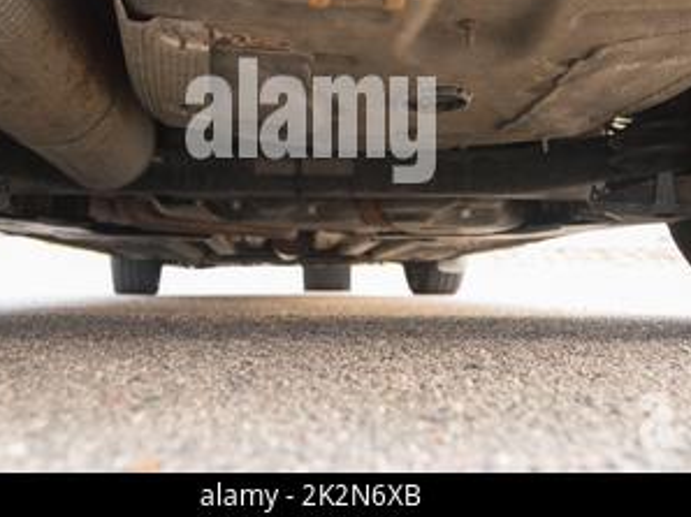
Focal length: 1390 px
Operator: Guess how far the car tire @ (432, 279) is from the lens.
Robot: About 4.85 meters
